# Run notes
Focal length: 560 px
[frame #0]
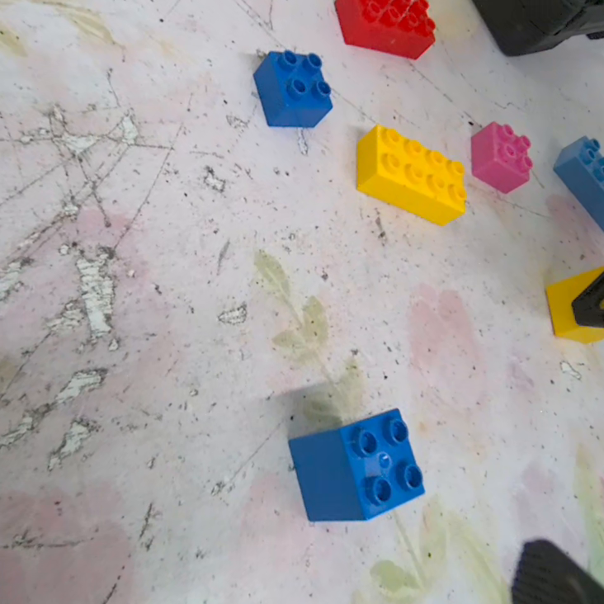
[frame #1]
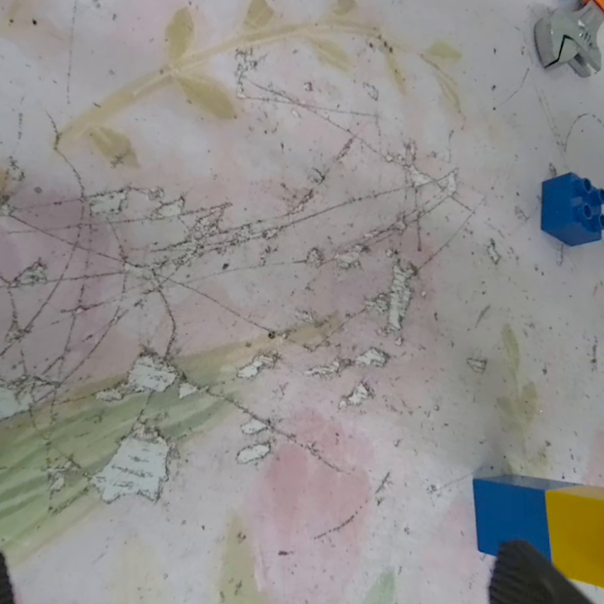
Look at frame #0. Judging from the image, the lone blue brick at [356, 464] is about 48 mm long.
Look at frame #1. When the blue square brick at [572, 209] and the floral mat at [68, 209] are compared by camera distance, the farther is the blue square brick.
